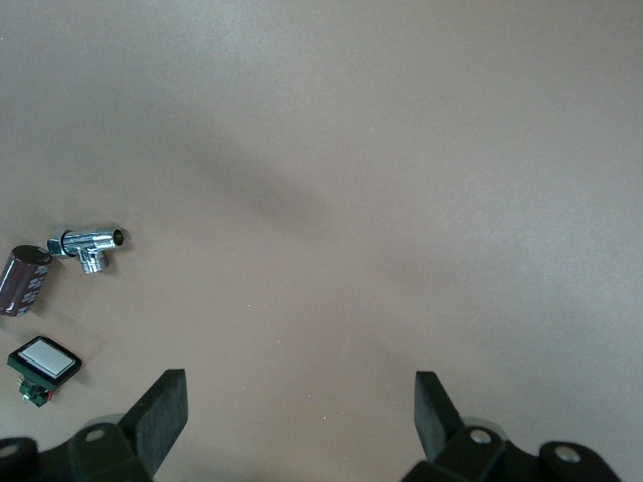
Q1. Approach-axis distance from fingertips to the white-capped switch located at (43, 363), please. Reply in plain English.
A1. Only counting the approach direction, the white-capped switch located at (43, 363) is forward of the fingertip plane by 7.3 in.

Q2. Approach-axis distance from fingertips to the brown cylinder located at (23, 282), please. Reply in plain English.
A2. Only counting the approach direction, the brown cylinder located at (23, 282) is forward of the fingertip plane by 6.9 in.

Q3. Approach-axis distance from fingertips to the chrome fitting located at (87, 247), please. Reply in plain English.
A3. Only counting the approach direction, the chrome fitting located at (87, 247) is forward of the fingertip plane by 6.6 in.

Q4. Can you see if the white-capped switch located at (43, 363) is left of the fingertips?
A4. yes

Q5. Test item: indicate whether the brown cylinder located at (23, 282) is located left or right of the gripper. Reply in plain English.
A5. Measured against the claw, the brown cylinder located at (23, 282) lies left.

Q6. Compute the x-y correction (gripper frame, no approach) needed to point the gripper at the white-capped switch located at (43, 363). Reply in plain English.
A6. The alignment correction needed for the white-capped switch located at (43, 363) in the gripper's frame is 9.8 in left and 2.5 in down.

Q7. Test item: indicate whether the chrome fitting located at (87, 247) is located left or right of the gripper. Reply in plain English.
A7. The chrome fitting located at (87, 247) lies to the gripper's left.

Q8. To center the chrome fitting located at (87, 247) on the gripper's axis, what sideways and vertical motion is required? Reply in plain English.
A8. The in-plane displacement from the gripper axis to the chrome fitting located at (87, 247) amounts to 7.5 in left and 1.8 in up.

